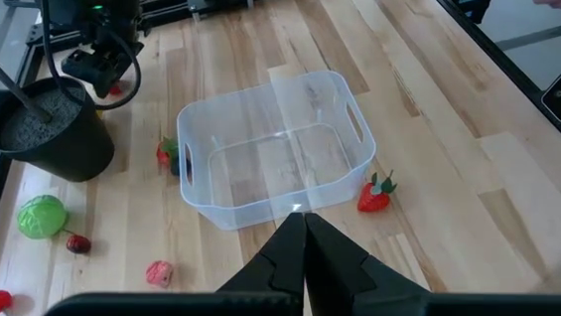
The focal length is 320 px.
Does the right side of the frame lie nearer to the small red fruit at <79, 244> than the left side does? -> no
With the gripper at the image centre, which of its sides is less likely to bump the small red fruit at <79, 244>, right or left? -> right
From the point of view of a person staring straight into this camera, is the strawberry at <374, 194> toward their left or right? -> left
